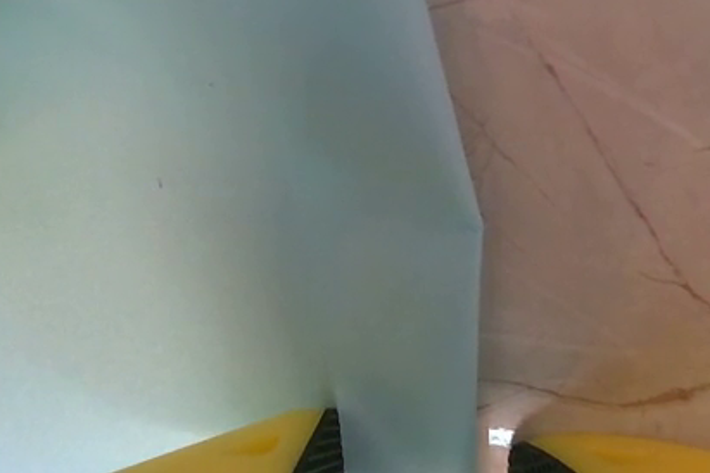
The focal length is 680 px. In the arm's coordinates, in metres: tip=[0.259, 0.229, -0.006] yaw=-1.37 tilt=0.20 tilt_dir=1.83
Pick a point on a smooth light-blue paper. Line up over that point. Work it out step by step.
Smooth light-blue paper: pixel (185, 216)
Going straight down, the gripper lands at: (446, 441)
Offset right in the image ≈ -0.030 m
Offset up in the image ≈ 0.035 m
Image right, in the arm's axes = (cos(yaw), sin(yaw)) = (cos(-1.37), sin(-1.37)) = (0.199, -0.980)
Image up, in the arm's axes = (-sin(yaw), cos(yaw)) = (0.980, 0.199)
Move = offset right * image right + offset up * image up = -0.030 * (0.199, -0.980) + 0.035 * (0.980, 0.199) = (0.028, 0.036) m
Target = tip + move = (0.259, 0.229) + (0.028, 0.036) = (0.287, 0.265) m
Distance to move = sqrt(0.028^2 + 0.036^2) = 0.046 m
Lined up already (within 0.02 m)? 0.046 >= 0.02, so no
